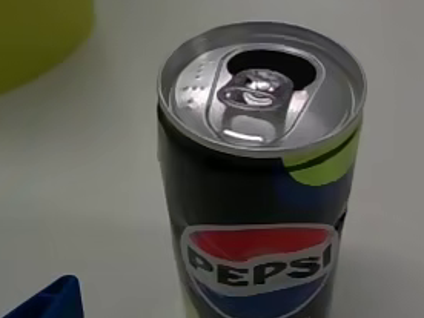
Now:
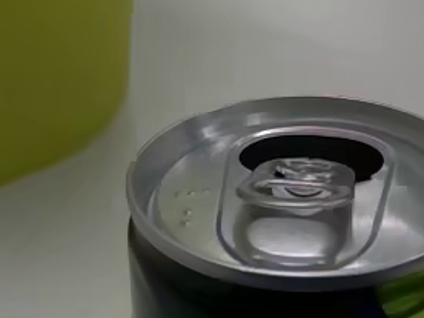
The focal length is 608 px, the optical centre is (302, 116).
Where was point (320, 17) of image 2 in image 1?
out of view
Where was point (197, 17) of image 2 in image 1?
out of view
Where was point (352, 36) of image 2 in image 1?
out of view
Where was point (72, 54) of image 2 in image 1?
out of view
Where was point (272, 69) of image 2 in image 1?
out of view
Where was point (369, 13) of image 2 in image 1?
out of view
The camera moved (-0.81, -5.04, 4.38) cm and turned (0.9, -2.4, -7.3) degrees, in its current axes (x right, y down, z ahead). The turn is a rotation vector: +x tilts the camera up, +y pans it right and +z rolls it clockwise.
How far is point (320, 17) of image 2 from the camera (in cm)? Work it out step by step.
Match in image 1: out of view, so can't triangulate
Estimated depth ≈ 38.2 cm
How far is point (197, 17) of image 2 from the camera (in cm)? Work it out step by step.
Match in image 1: out of view, so can't triangulate
Estimated depth ≈ 36.6 cm
